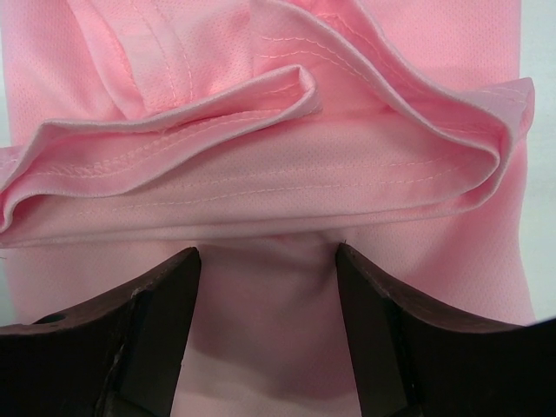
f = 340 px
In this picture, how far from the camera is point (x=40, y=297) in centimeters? ~14.9 centimetres
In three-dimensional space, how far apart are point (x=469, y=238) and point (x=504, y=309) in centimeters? ~3.3 centimetres
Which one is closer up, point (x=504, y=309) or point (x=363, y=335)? point (x=363, y=335)
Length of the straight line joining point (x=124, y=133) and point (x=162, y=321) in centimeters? ~6.6 centimetres
